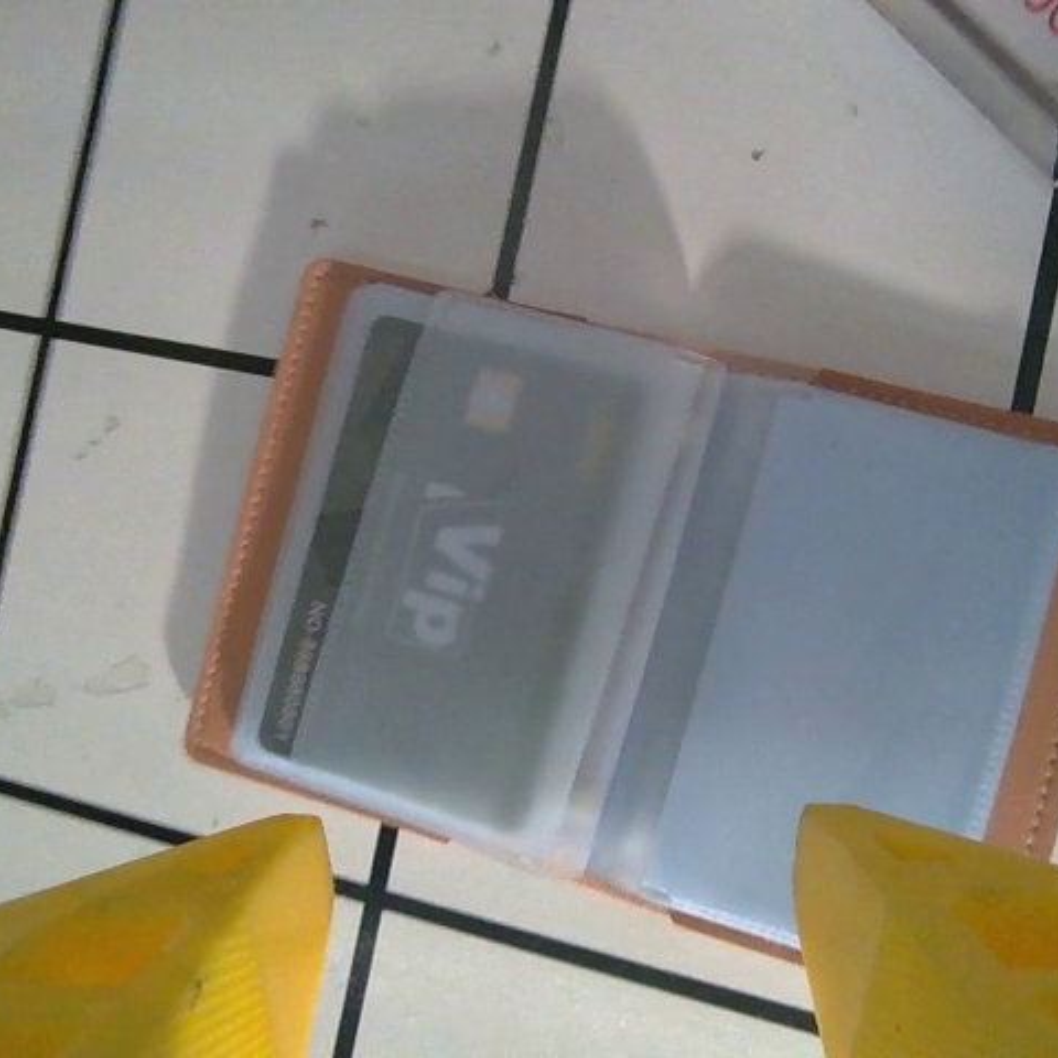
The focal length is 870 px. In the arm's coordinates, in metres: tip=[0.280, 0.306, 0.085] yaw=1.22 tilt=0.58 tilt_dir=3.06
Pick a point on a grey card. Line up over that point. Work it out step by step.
Grey card: at (441, 587)
Spot straight below the gripper: (622, 759)
Gap right in the picture: about -0.032 m
Gap up in the picture: about 0.032 m
Picture right, in the arm's axes = (cos(yaw), sin(yaw)) = (cos(1.22), sin(1.22)) = (0.344, 0.939)
Picture up, in the arm's axes = (-sin(yaw), cos(yaw)) = (-0.939, 0.344)
Move = gap right * picture right + gap up * picture up = -0.032 * (0.344, 0.939) + 0.032 * (-0.939, 0.344) = (-0.041, -0.019) m
Goal = tip + move = (0.280, 0.306) + (-0.041, -0.019) = (0.239, 0.287) m
Length of the move = sqrt((-0.041)^2 + (-0.019)^2) = 0.045 m
Lined up before the move (within 0.02 m)? 0.045 >= 0.02, so no
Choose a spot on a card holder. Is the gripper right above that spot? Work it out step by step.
Card holder: at (717, 618)
Spot straight below the gripper: (622, 759)
Gap right in the picture: about 0.019 m
Gap up in the picture: about 0.025 m
Picture right, in the arm's axes = (cos(yaw), sin(yaw)) = (cos(1.22), sin(1.22)) = (0.344, 0.939)
Picture up, in the arm's axes = (-sin(yaw), cos(yaw)) = (-0.939, 0.344)
Move = gap right * picture right + gap up * picture up = 0.019 * (0.344, 0.939) + 0.025 * (-0.939, 0.344) = (-0.017, 0.026) m
Goal = tip + move = (0.280, 0.306) + (-0.017, 0.026) = (0.263, 0.332) m
Length of the move = sqrt((-0.017)^2 + 0.026^2) = 0.031 m
Lined up (within 0.02 m)? 0.031 >= 0.02, so no
